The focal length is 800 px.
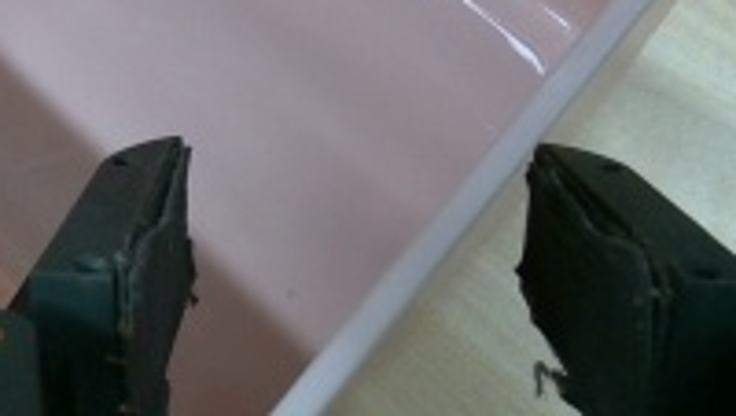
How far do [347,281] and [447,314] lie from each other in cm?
2.4

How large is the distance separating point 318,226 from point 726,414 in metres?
0.13

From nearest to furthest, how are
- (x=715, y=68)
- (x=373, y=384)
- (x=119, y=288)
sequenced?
(x=119, y=288)
(x=373, y=384)
(x=715, y=68)

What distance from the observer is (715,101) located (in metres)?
0.20

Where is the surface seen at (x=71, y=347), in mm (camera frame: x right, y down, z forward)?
(-27, 13, 71)

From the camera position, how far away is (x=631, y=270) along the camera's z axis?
0.08 m

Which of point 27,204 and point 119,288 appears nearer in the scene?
point 119,288

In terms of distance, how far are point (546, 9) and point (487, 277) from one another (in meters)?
0.07

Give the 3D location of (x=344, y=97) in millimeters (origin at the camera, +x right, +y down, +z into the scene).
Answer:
(-7, -28, 203)

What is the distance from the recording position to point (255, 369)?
0.19 metres

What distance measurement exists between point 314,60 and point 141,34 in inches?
1.89

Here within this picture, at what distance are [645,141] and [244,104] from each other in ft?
0.33

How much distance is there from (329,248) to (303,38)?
5.6 cm

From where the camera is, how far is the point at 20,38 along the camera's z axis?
0.687ft

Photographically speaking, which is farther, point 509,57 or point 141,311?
point 509,57

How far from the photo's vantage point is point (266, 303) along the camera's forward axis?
190 millimetres

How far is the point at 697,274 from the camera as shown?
0.07 metres

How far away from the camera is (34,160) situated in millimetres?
200

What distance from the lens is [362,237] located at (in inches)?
7.63

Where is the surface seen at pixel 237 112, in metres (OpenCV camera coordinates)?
(-0.034, -0.025, 0.203)

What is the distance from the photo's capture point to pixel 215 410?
18.4 centimetres

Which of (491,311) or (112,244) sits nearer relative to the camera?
(112,244)

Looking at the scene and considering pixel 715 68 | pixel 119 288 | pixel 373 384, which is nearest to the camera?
pixel 119 288
